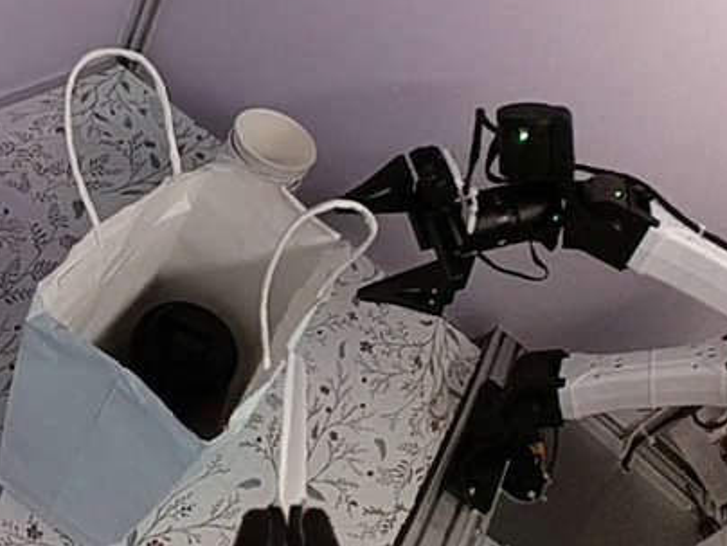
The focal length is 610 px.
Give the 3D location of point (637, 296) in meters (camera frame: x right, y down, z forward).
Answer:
(0.387, 0.038, 0.811)

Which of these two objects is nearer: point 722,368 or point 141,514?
point 141,514

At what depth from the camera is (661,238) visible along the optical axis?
1.676 ft

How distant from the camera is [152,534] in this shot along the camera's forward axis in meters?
0.474

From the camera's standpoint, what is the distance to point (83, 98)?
77.8 cm

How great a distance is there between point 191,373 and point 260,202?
142 millimetres

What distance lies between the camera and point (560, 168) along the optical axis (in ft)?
1.705

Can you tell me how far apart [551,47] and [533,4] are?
0.057m

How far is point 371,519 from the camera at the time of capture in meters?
0.600

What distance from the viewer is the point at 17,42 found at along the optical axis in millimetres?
667

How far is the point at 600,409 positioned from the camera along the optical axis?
62.6 centimetres

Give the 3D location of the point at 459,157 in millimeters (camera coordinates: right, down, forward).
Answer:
(131, -153, 810)

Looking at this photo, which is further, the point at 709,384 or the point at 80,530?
the point at 709,384

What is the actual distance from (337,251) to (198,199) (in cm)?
11.3

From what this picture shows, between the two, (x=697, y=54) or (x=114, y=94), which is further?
(x=114, y=94)

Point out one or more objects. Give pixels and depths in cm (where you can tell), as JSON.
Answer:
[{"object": "black lidded coffee cup", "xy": [184, 350], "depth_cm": 46.3}, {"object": "straw", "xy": [290, 438]}]

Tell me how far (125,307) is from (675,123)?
2.143 ft

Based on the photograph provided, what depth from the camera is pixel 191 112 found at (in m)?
0.938
